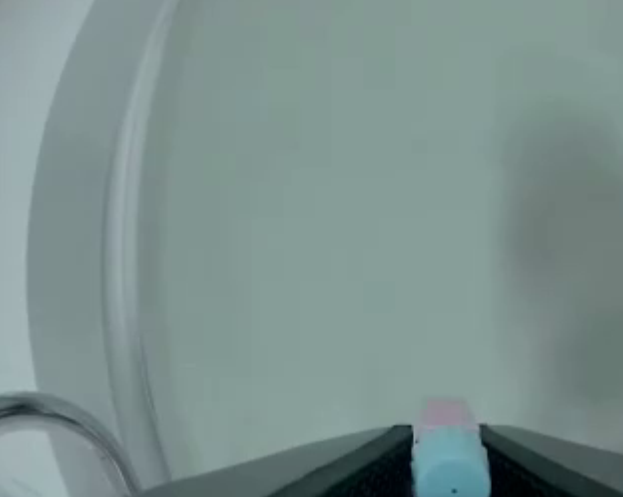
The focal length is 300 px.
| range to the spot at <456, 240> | 35.7 cm. |
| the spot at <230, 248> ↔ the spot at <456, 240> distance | 31.8 cm. |
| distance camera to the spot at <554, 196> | 31.7 cm. |
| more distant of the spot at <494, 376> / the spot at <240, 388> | The spot at <240, 388>. |
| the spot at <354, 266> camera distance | 39.9 cm. |
